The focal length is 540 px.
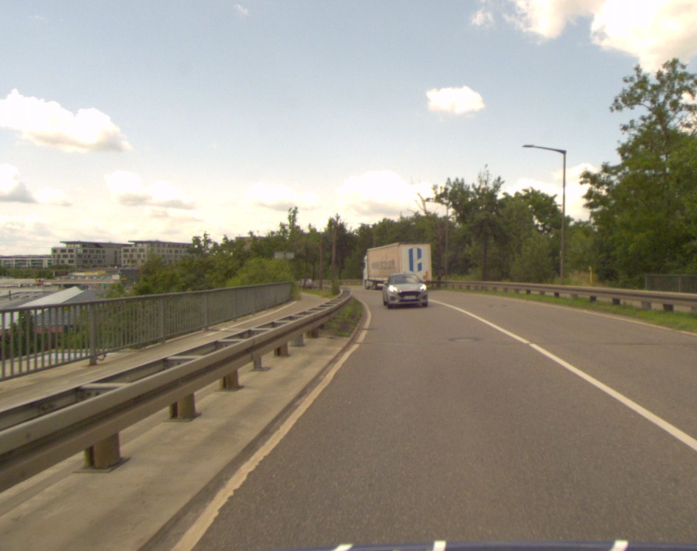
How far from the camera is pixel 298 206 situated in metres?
69.5

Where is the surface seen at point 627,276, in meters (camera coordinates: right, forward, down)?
(12.95, 22.93, 0.08)

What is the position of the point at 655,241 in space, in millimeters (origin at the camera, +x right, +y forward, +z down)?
(13030, 20799, -1423)

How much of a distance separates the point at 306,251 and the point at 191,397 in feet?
175

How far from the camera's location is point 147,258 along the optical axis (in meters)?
25.3

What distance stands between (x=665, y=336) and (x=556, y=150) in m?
22.1

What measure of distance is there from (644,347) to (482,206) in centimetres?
2735

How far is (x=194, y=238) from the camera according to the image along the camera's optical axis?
61.4 m

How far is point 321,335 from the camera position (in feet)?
43.7

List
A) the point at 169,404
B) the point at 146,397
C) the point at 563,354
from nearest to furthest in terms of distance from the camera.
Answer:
1. the point at 169,404
2. the point at 146,397
3. the point at 563,354

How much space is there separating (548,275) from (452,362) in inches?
1352

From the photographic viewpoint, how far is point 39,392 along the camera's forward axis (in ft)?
26.1

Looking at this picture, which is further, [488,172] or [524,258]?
[524,258]

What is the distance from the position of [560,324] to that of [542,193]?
50.3 metres

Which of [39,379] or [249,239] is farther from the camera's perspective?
[249,239]

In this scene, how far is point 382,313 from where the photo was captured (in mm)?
22041

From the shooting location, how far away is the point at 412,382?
7937 millimetres

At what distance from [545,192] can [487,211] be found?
32.3m

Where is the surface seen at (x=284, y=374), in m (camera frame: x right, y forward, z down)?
(-0.91, 8.65, 1.55)

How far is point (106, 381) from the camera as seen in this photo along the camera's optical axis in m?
8.48

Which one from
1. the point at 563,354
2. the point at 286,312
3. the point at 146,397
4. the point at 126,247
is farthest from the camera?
the point at 126,247

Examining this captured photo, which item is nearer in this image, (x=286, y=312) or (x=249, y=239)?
(x=286, y=312)

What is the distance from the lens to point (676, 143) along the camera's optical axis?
18493 millimetres
